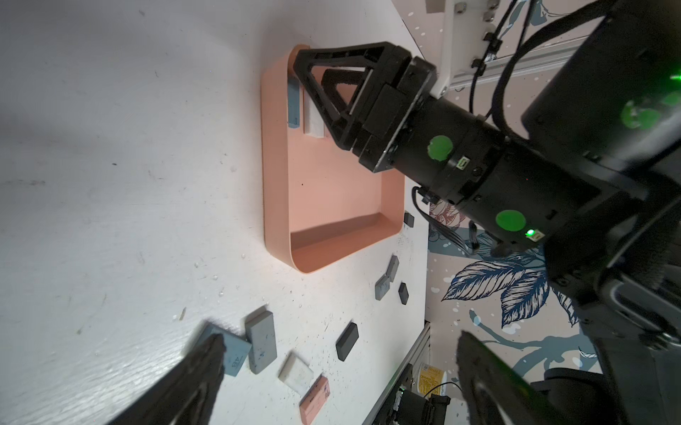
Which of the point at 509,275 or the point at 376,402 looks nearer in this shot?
the point at 376,402

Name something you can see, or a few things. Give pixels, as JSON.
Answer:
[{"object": "blue eraser", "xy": [294, 105]}]

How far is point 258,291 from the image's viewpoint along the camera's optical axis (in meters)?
0.22

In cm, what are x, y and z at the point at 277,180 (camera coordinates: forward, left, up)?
(20.2, 5.2, 2.2)

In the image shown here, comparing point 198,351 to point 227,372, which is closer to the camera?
point 198,351

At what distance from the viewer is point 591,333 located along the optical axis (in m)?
0.14

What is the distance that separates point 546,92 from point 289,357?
0.968ft

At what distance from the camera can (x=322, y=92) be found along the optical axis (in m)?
0.18

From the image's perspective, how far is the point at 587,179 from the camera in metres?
0.12

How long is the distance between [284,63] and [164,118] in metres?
0.09

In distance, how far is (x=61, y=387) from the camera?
0.12 metres

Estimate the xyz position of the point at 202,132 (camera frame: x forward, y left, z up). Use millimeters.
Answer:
(175, 100, 52)

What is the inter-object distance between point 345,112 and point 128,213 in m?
0.15

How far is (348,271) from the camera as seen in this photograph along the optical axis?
1.163 feet

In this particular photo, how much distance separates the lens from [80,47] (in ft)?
0.40

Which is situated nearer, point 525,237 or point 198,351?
point 198,351

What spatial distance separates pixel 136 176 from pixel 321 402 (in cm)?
30.4

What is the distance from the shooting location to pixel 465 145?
0.15m
